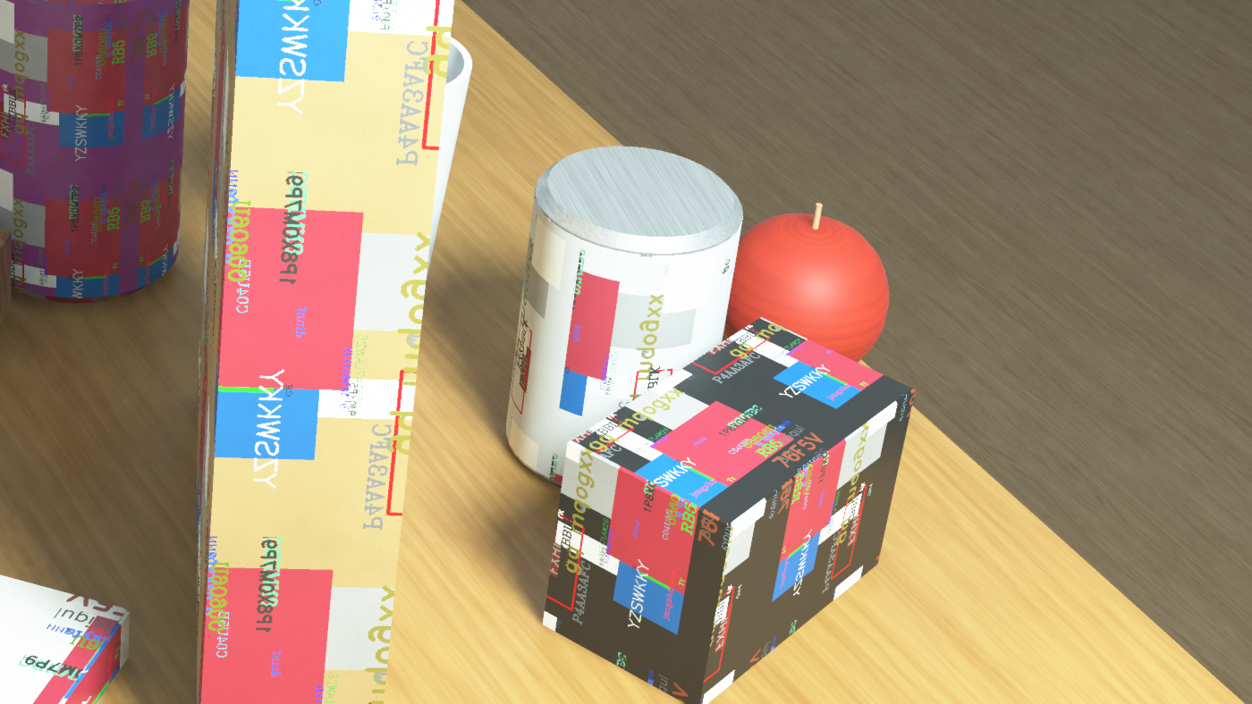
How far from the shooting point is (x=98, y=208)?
3.373 ft

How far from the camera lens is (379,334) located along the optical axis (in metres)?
0.754

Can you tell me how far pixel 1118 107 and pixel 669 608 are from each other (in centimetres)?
233.3

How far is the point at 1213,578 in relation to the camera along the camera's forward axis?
2.334m

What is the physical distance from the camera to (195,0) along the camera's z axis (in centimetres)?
129.7

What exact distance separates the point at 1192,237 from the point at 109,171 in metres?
2.010

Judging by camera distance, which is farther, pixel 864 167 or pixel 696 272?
pixel 864 167

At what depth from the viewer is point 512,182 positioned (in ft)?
3.878

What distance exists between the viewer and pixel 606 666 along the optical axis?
2.965 ft

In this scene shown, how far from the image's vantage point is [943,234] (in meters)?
2.803

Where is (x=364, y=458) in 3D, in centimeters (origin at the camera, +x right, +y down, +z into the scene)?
(-7.5, 3.1, 77.5)

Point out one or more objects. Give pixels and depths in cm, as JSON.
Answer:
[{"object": "can", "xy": [615, 290], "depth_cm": 93.6}]

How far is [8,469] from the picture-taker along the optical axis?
37.63 inches

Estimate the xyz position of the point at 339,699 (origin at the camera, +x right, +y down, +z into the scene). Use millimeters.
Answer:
(-87, 105, 821)

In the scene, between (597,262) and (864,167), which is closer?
(597,262)

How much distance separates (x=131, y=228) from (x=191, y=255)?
5.7 cm

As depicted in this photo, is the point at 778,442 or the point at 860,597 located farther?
the point at 860,597

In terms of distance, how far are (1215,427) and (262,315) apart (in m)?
1.917
